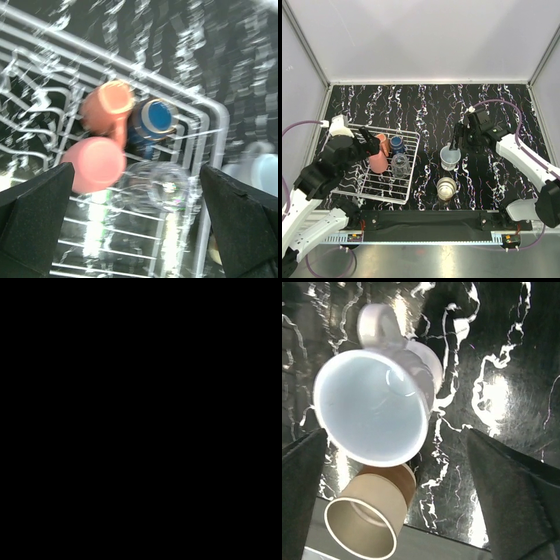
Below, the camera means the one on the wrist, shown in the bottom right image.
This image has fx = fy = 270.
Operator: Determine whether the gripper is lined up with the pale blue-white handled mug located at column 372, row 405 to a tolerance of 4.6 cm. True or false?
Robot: false
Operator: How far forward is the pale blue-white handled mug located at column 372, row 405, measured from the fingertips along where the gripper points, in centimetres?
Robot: It's 6.6 cm.
